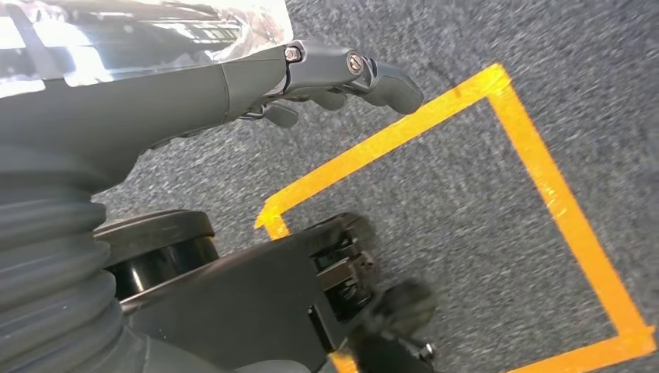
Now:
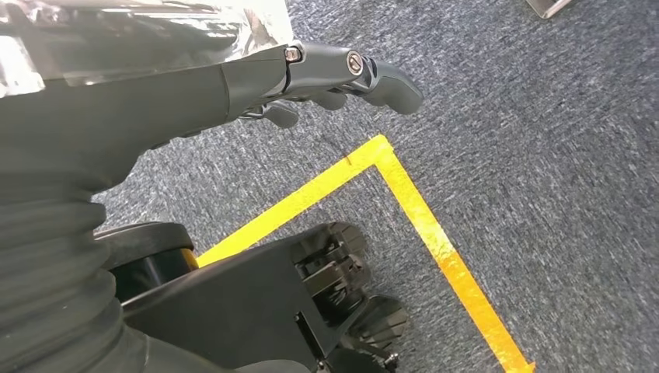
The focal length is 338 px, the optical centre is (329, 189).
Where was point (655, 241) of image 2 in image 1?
out of view
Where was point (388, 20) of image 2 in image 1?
out of view
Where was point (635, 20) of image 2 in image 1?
out of view
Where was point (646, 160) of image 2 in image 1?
out of view
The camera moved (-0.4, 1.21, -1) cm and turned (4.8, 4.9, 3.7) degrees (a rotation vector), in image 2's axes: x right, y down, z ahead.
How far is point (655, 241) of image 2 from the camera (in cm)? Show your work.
Same point in image 1: out of view, so can't triangulate
Depth by eye ≈ 47.1 cm
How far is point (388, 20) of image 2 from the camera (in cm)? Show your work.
Same point in image 1: out of view, so can't triangulate
Depth by eye ≈ 54.3 cm
